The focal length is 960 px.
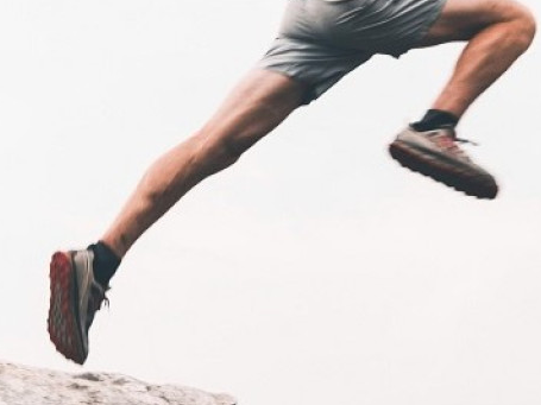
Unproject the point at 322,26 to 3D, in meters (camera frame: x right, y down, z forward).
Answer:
(0.25, -0.84, 4.53)

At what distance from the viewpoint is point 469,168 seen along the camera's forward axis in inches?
171

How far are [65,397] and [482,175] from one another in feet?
6.87

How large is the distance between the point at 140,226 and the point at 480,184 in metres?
1.60

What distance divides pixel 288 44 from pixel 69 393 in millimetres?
1911

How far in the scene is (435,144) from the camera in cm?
437

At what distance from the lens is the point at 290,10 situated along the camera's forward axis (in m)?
4.66

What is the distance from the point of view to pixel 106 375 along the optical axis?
481 cm

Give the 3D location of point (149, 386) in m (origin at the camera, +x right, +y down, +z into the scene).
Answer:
(-0.59, 0.89, 4.84)

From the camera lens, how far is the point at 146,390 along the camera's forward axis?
4789mm

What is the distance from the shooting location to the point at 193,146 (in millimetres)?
4577

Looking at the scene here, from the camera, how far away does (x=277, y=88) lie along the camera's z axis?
4.60 metres

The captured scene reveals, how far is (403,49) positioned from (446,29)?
0.23m

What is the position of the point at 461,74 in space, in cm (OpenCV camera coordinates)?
(92, -62, 453)

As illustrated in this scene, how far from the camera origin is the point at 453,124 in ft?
14.7

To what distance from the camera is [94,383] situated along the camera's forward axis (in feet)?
15.2
